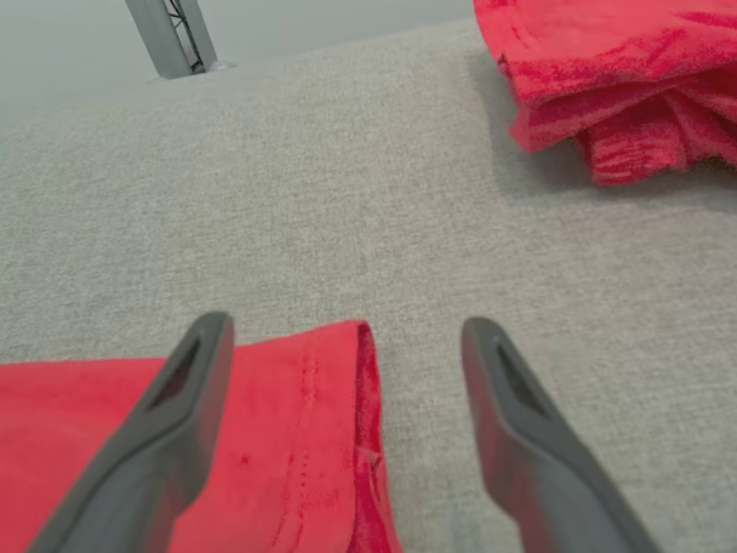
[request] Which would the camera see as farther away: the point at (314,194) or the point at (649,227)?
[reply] The point at (314,194)
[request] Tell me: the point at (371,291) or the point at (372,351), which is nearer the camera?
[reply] The point at (372,351)
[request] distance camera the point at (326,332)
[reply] Roughly 0.176 meters
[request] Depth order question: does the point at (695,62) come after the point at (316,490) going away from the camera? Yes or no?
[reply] Yes
